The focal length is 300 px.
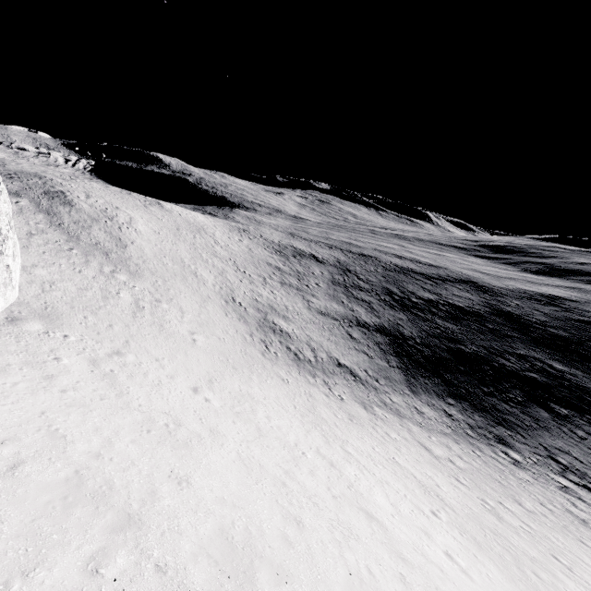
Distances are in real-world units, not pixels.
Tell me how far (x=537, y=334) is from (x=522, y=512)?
42.6 meters

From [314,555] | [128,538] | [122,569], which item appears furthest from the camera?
[314,555]

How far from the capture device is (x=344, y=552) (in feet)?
32.2

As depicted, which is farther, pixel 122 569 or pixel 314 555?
pixel 314 555

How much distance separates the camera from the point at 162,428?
489 inches

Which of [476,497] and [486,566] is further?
[476,497]

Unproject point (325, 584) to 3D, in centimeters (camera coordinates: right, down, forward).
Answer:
(83, 801, 820)

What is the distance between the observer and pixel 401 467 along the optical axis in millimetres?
20281

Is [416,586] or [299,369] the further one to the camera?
[299,369]

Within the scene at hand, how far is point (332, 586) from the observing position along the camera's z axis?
8.21m

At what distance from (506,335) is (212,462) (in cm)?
5584

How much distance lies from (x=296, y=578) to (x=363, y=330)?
38.7 metres

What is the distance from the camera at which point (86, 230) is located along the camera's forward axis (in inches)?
1223

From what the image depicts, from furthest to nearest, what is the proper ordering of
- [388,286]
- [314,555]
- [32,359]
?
[388,286], [32,359], [314,555]

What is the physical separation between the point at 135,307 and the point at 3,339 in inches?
437

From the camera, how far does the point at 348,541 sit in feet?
34.4

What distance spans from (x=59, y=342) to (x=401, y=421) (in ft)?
92.2

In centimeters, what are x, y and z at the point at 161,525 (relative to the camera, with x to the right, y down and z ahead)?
(-354, 606, 778)

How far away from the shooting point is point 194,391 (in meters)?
17.3

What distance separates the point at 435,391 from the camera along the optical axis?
119 ft

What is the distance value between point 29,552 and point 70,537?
2.45ft

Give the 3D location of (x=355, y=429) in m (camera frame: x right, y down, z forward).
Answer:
(4.91, 10.91, 24.00)

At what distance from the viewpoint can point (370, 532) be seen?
38.2 ft
